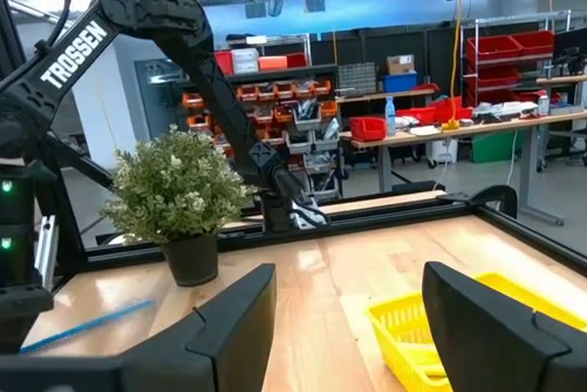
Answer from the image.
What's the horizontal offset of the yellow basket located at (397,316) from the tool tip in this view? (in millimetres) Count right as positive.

+71

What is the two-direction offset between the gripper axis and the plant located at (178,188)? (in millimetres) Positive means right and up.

-185, -87

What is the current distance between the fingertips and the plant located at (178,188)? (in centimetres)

42.5

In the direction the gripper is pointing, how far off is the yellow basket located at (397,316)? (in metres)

0.207

